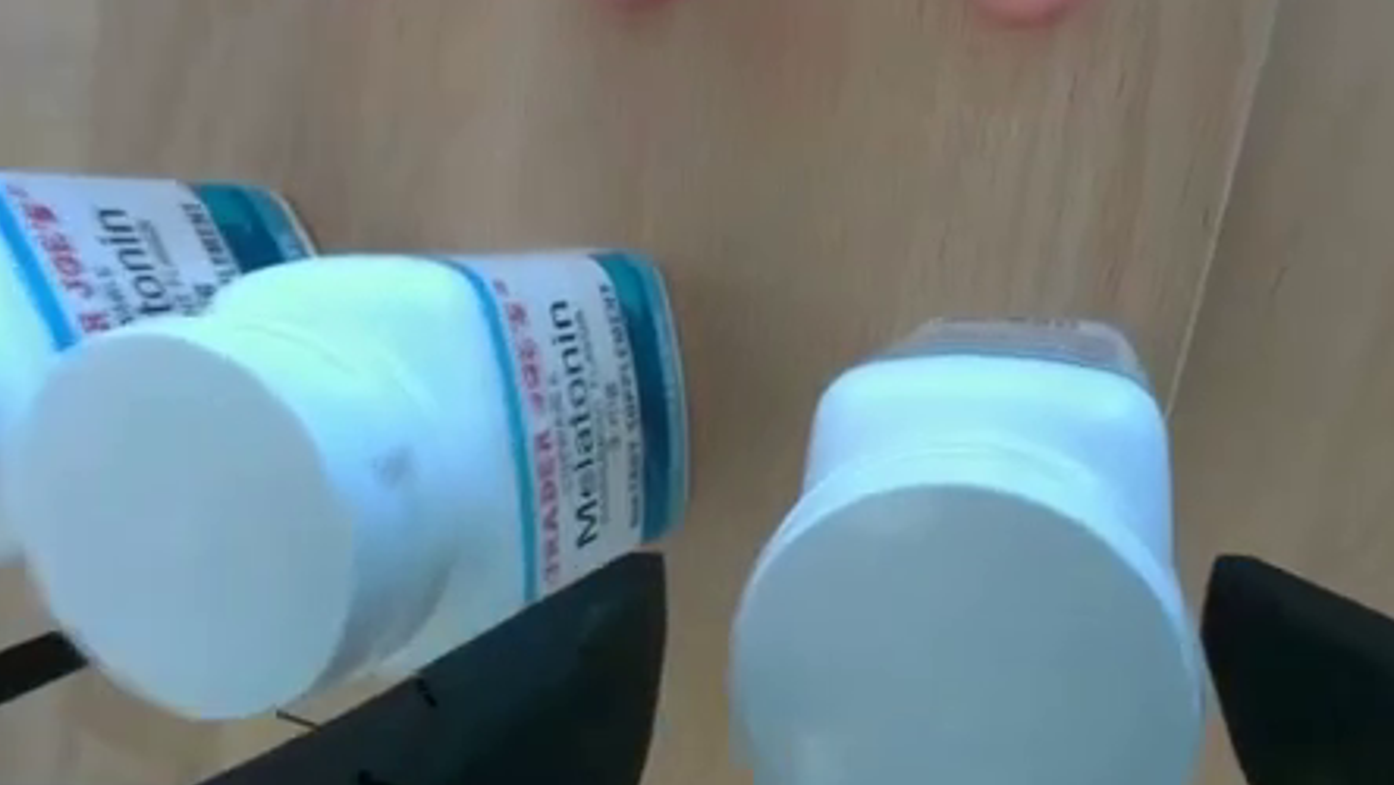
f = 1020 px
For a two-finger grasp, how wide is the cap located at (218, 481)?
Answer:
4 centimeters
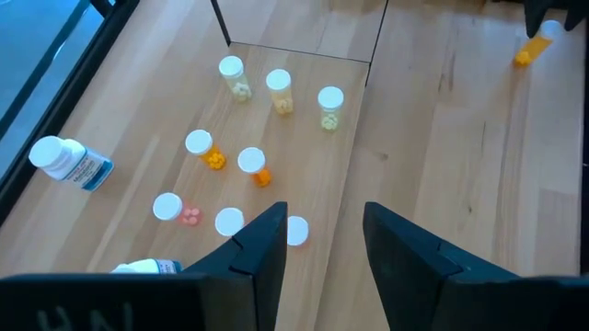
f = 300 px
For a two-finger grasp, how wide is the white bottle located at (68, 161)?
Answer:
5 centimeters
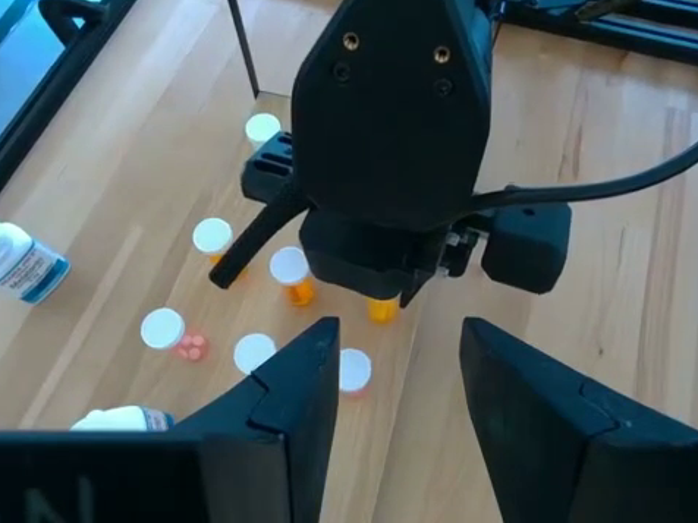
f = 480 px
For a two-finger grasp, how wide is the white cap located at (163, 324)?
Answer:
3 centimeters
